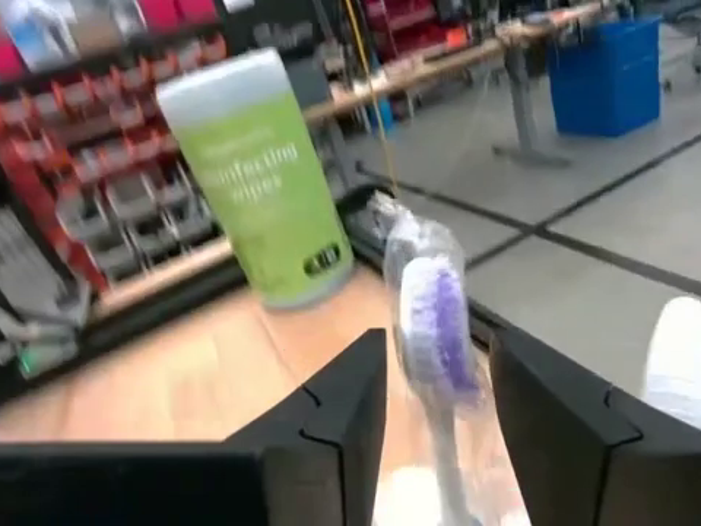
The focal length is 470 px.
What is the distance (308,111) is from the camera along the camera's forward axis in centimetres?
203.1

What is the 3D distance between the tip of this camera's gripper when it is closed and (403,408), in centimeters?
20.4

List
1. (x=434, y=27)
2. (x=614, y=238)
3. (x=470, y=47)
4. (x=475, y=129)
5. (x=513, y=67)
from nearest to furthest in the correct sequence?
(x=614, y=238)
(x=470, y=47)
(x=513, y=67)
(x=475, y=129)
(x=434, y=27)

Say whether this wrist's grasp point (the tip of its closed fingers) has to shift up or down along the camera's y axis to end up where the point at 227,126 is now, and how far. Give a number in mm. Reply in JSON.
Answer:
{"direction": "up", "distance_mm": 124}

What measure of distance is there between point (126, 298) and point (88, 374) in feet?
0.367

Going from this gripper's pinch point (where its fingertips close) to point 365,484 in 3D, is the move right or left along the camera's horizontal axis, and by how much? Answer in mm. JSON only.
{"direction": "left", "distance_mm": 18}

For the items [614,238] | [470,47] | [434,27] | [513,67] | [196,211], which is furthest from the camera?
[434,27]

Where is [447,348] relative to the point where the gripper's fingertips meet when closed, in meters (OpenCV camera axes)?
(0.002, 0.000, -0.003)

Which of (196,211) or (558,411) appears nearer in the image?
(558,411)

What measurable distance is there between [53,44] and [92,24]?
0.504 ft

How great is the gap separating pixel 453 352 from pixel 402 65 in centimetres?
247.4

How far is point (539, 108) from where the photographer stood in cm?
345.4

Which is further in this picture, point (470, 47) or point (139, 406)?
point (470, 47)

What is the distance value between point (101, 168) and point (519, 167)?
7.196 feet

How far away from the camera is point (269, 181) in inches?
15.51

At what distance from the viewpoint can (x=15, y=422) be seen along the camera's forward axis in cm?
44.0

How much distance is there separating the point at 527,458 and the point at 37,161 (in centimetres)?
222.1

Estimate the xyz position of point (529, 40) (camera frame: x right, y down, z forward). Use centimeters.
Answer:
(88.5, -110.1, 226.1)

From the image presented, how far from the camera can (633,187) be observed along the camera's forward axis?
7.048 feet

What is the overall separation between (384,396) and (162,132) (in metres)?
2.097

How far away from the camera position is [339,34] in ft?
15.111

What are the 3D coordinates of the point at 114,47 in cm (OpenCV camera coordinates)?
(-85.9, -79.0, 180.6)

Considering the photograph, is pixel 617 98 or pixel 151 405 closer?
pixel 151 405

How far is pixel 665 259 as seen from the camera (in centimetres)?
162.5

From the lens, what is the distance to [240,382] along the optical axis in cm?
38.1

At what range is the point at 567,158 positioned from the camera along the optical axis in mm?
2648

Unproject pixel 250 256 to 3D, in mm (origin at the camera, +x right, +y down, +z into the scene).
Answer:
(-88, -6, 432)
